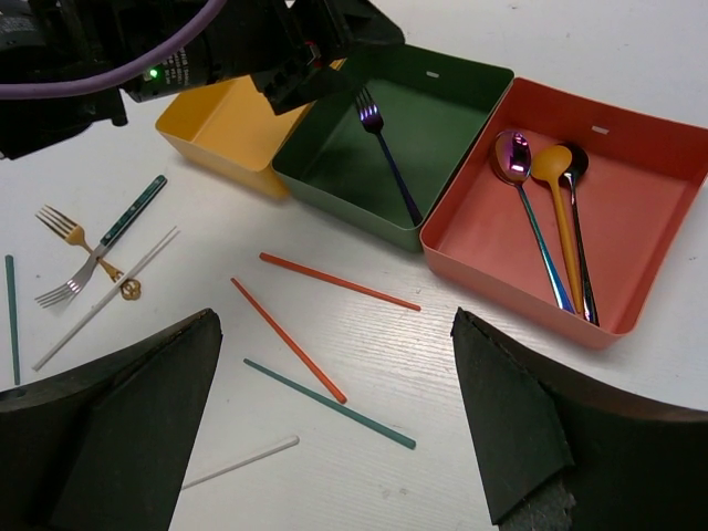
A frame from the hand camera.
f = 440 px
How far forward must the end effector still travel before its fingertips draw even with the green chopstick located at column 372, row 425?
5.8cm
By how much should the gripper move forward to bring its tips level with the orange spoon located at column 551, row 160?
27.4cm
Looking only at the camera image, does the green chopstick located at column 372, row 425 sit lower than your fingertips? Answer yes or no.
yes
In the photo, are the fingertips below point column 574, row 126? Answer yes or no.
yes
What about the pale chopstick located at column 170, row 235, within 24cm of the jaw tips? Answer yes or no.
no
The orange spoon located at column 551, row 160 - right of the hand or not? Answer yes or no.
yes
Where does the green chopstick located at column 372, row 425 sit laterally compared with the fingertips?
right: 2.2cm
